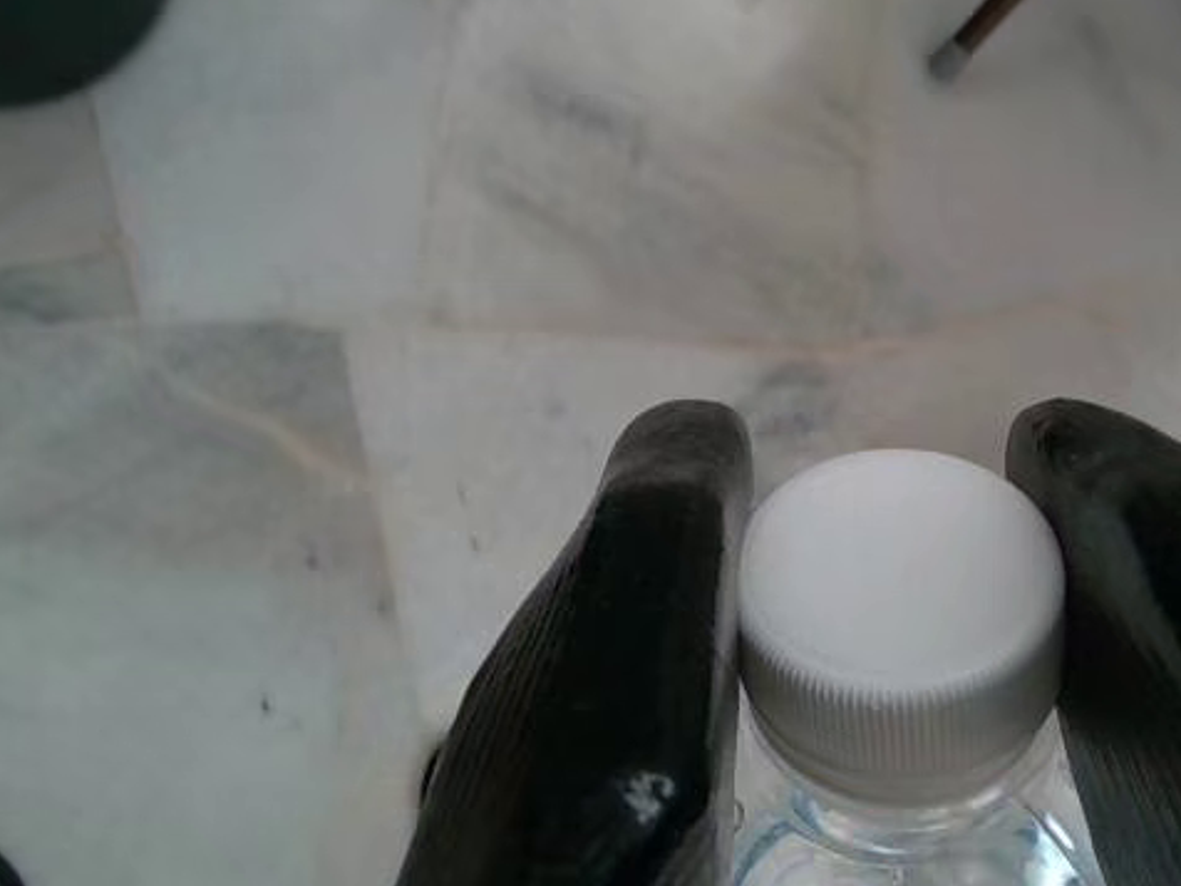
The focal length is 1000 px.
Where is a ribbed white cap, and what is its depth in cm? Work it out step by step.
Pixel: (901, 581)
Edges: (901, 452), (901, 805)
Apparent size = 805 - 452 = 353 px
Physical size ~ 2.9 cm
Depth = focal length * physical size / apparent size = 1000 * 2.9 / 353 = 8.2 cm
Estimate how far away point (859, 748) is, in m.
0.08
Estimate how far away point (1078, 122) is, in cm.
82.2
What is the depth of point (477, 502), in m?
0.68
